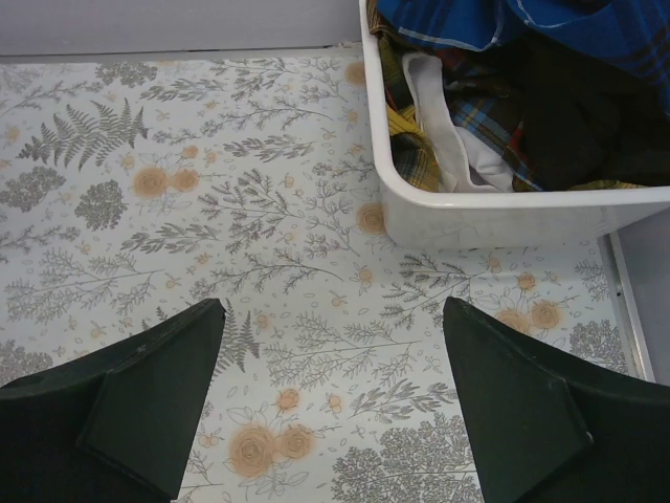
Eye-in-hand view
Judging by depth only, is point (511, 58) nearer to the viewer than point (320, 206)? Yep
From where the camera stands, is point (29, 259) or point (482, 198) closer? point (482, 198)
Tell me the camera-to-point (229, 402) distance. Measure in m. 0.396
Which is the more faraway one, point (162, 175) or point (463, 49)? point (162, 175)
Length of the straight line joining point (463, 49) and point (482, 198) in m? 0.108
